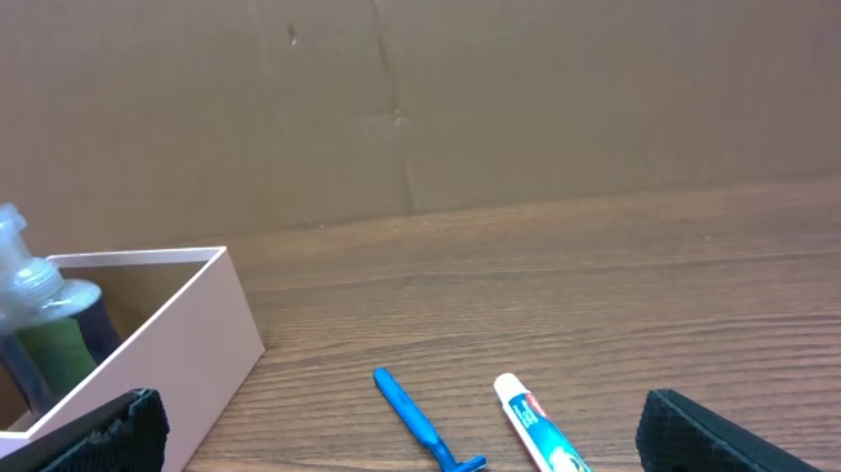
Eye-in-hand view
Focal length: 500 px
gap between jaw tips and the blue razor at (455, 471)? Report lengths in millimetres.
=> Estimated at 215 mm.
